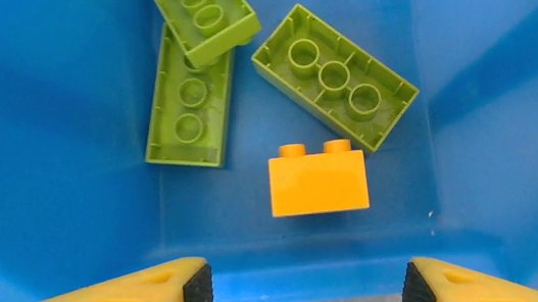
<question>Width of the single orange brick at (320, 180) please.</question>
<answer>2.0cm</answer>
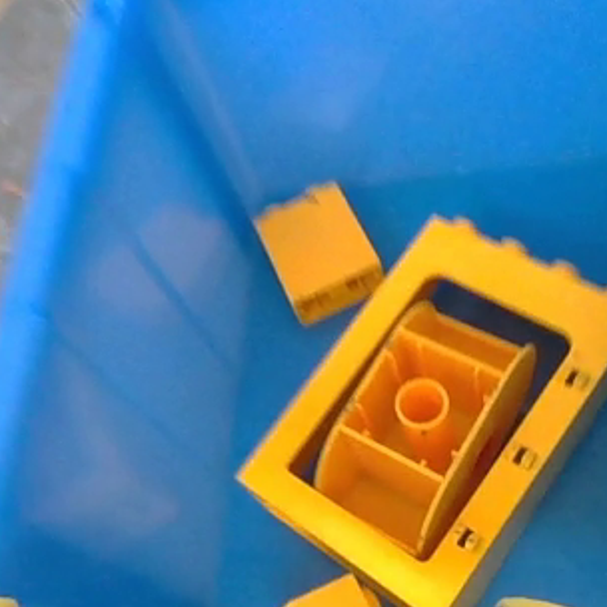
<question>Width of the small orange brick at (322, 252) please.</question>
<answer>3.2cm</answer>
